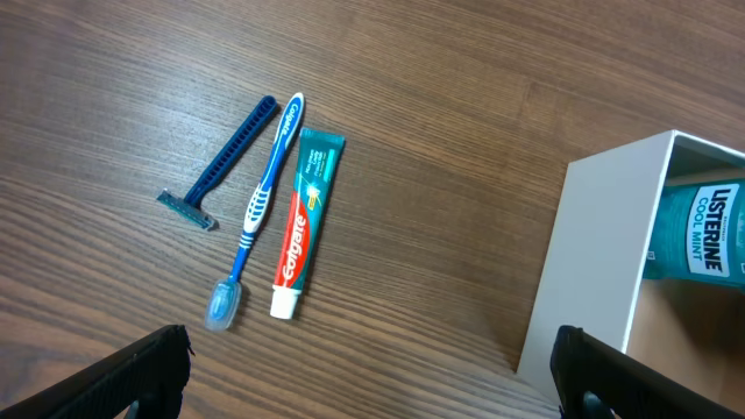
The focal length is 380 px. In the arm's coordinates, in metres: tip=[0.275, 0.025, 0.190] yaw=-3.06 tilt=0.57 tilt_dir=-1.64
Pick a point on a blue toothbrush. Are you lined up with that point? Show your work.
Blue toothbrush: at (226, 292)
Spot straight below the gripper: (346, 280)
Gap right in the image ≈ -0.085 m
Gap up in the image ≈ -0.007 m
Image right, in the arm's axes = (cos(yaw), sin(yaw)) = (cos(-3.06), sin(-3.06)) = (-0.997, -0.082)
Image up, in the arm's axes = (-sin(yaw), cos(yaw)) = (0.082, -0.997)
Move = gap right × image right + gap up × image up = -0.085 × (-0.997, -0.082) + (-0.007) × (0.082, -0.997) = (0.084, 0.014) m
Target = tip + move = (0.275, 0.025) + (0.084, 0.014) = (0.359, 0.039) m
Length of the move = √(0.084² + 0.014²) = 0.085 m
Lined up (within 0.02 m)? 0.085 ≥ 0.02, so no
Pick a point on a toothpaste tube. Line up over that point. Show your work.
Toothpaste tube: at (321, 144)
Spot straight below the gripper: (346, 280)
Gap right in the image ≈ -0.021 m
Gap up in the image ≈ 0.105 m
Image right, in the arm's axes = (cos(yaw), sin(yaw)) = (cos(-3.06), sin(-3.06)) = (-0.997, -0.082)
Image up, in the arm's axes = (-sin(yaw), cos(yaw)) = (0.082, -0.997)
Move = gap right × image right + gap up × image up = -0.021 × (-0.997, -0.082) + 0.105 × (0.082, -0.997) = (0.030, -0.103) m
Target = tip + move = (0.275, 0.025) + (0.030, -0.103) = (0.305, -0.078) m
Length of the move = √(0.030² + (-0.103)²) = 0.107 m
Lined up before moving (within 0.02 m)? 0.107 ≥ 0.02, so no
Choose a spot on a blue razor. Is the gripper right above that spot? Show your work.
Blue razor: at (184, 205)
Spot straight below the gripper: (346, 280)
Gap right in the image ≈ -0.118 m
Gap up in the image ≈ 0.055 m
Image right, in the arm's axes = (cos(yaw), sin(yaw)) = (cos(-3.06), sin(-3.06)) = (-0.997, -0.082)
Image up, in the arm's axes = (-sin(yaw), cos(yaw)) = (0.082, -0.997)
Move = gap right × image right + gap up × image up = -0.118 × (-0.997, -0.082) + 0.055 × (0.082, -0.997) = (0.122, -0.045) m
Target = tip + move = (0.275, 0.025) + (0.122, -0.045) = (0.397, -0.020) m
Length of the move = √(0.122² + (-0.045)²) = 0.130 m
Lined up (within 0.02 m)? 0.130 ≥ 0.02, so no
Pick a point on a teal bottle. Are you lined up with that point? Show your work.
Teal bottle: at (696, 243)
Spot straight below the gripper: (346, 280)
Gap right in the image ≈ 0.214 m
Gap up in the image ≈ 0.030 m
Image right, in the arm's axes = (cos(yaw), sin(yaw)) = (cos(-3.06), sin(-3.06)) = (-0.997, -0.082)
Image up, in the arm's axes = (-sin(yaw), cos(yaw)) = (0.082, -0.997)
Move = gap right × image right + gap up × image up = 0.214 × (-0.997, -0.082) + 0.030 × (0.082, -0.997) = (-0.211, -0.047) m
Target = tip + move = (0.275, 0.025) + (-0.211, -0.047) = (0.064, -0.022) m
Length of the move = √((-0.211)² + (-0.047)²) = 0.216 m
Lined up (within 0.02 m)? 0.216 ≥ 0.02, so no
